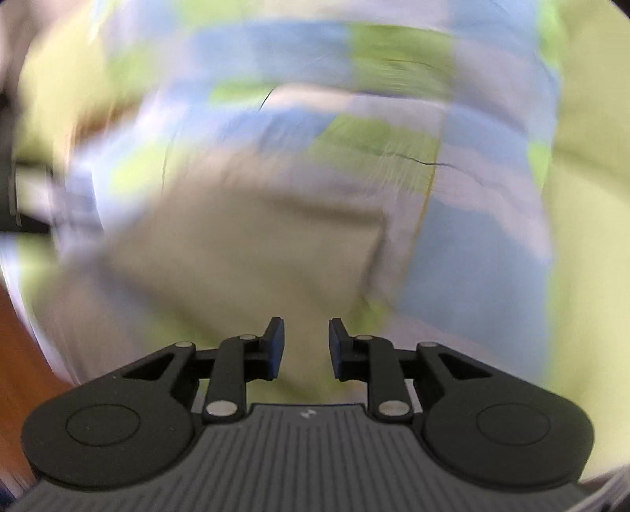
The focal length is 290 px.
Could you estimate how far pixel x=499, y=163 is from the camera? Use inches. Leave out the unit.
13.7

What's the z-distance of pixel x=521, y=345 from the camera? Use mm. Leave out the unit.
195

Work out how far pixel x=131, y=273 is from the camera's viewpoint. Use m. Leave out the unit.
0.279

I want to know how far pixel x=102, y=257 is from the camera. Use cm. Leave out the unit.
30.1

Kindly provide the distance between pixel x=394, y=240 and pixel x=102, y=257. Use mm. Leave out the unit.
337

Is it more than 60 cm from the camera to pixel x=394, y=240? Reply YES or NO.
NO

